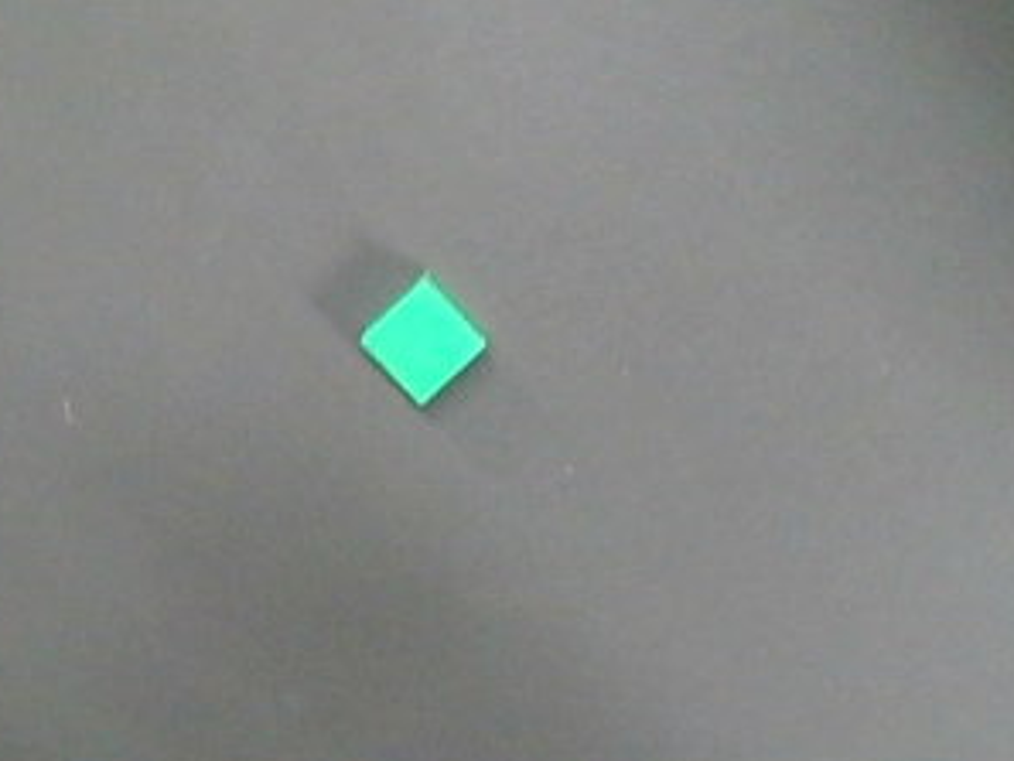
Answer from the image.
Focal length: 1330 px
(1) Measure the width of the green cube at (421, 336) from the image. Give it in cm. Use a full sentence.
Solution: The green cube at (421, 336) is approximately 3.8 cm in width.
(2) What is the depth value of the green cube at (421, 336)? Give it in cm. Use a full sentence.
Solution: The green cube at (421, 336) is at a depth of 51.4 cm.
